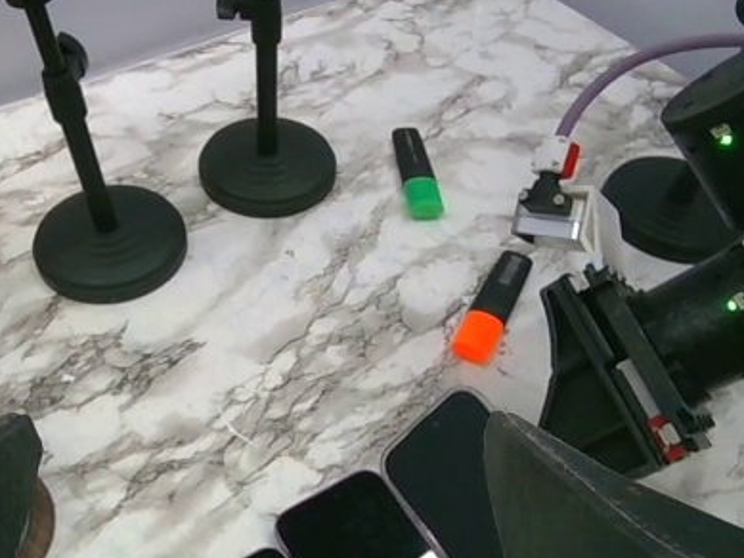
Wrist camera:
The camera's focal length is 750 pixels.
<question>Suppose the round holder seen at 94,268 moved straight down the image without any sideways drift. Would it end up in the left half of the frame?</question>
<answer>yes</answer>
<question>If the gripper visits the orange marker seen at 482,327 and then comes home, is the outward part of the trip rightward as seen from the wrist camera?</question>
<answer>yes</answer>
